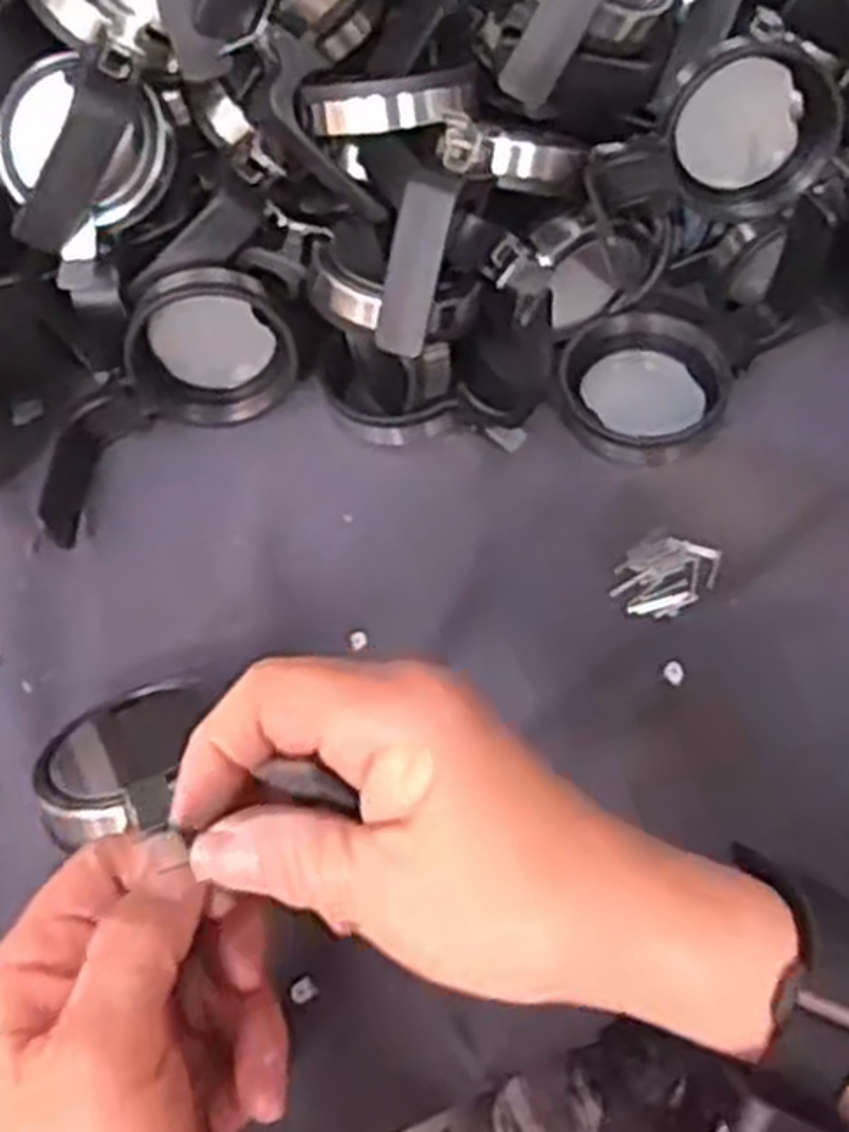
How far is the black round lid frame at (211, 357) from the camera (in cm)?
52.5
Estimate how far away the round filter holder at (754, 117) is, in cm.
50.1
